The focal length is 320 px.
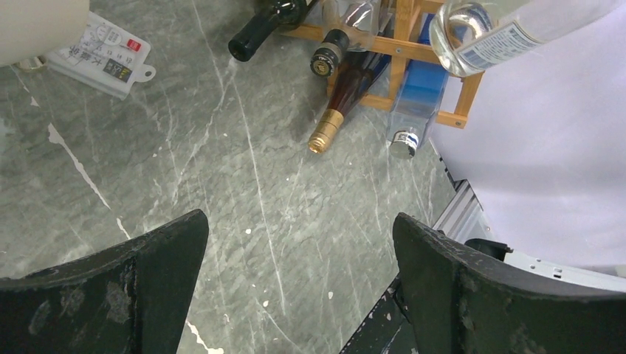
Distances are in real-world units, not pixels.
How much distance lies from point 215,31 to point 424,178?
481 mm

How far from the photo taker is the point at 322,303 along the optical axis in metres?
0.46

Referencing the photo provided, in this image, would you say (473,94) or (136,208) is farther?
(473,94)

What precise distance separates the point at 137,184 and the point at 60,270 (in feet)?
0.99

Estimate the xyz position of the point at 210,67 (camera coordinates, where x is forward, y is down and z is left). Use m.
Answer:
(0.432, -0.152, 0.138)

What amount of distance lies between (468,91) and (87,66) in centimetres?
47.5

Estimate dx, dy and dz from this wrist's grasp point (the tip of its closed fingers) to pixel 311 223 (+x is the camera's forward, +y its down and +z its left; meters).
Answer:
(0.326, 0.049, -0.005)

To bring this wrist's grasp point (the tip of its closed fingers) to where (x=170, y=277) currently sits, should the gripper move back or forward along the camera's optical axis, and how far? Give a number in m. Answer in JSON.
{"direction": "back", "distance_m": 0.041}

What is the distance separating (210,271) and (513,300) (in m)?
0.36

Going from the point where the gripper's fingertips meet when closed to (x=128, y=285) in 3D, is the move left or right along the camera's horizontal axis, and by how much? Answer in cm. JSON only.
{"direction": "left", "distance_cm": 4.3}

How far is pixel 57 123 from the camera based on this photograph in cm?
31.7

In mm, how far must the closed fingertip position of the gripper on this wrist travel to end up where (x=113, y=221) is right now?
270

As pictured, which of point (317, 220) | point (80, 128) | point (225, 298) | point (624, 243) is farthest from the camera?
point (624, 243)

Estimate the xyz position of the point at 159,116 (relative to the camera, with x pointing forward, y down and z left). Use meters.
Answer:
(0.378, -0.075, 0.182)

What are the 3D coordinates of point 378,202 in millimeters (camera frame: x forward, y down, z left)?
(570, 42, -119)

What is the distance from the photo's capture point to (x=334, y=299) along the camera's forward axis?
47.0 centimetres

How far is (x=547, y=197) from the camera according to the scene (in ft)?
2.19

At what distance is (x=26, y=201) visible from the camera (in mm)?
291

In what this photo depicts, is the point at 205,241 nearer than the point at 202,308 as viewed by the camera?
Yes

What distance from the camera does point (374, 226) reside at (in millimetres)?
552

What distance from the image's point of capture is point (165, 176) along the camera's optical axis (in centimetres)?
36.8

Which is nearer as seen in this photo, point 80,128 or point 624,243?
point 80,128

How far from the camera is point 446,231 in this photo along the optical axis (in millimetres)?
667

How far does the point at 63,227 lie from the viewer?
0.30 meters

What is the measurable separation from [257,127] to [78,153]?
214 mm

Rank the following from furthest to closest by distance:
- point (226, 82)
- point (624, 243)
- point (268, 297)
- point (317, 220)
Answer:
point (624, 243)
point (317, 220)
point (226, 82)
point (268, 297)

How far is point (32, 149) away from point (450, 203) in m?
0.71
